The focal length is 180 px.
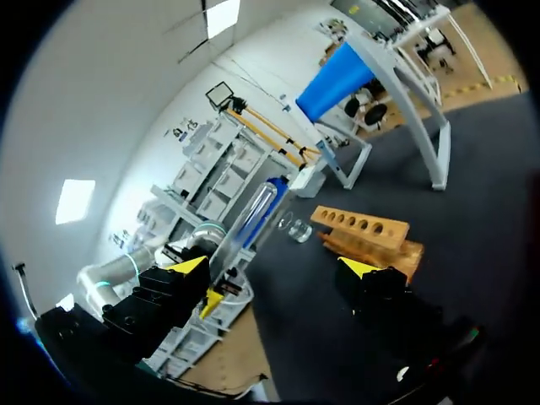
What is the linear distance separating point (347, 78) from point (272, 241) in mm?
656

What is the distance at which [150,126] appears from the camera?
2.044 metres

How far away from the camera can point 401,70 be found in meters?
0.169

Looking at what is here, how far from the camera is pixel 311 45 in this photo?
2.582m

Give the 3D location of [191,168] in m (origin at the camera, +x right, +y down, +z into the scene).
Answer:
(-0.877, -0.306, 1.760)

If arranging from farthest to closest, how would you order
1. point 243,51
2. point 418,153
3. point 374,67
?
1. point 243,51
2. point 418,153
3. point 374,67

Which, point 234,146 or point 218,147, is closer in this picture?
point 234,146

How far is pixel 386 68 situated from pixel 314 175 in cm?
50.1

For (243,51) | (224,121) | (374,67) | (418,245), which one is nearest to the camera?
(374,67)

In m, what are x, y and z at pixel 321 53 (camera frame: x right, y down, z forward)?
(0.976, -2.889, 2.631)

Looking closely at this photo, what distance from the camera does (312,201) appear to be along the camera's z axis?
25.55 inches

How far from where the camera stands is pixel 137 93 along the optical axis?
53.02 inches

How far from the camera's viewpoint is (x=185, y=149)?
7.289ft

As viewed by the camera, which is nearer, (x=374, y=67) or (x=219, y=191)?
(x=374, y=67)

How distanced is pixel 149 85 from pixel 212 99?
0.965 meters

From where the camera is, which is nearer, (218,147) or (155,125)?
(218,147)

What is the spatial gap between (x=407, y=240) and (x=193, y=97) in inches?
114.28

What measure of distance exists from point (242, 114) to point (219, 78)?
805 mm

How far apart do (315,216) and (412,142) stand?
0.306 m

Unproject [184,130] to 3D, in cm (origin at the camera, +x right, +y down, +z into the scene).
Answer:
(-127.9, -95.4, 220.3)

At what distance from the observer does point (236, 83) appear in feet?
7.633

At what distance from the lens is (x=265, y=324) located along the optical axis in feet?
1.292

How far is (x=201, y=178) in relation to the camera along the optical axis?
1781 millimetres
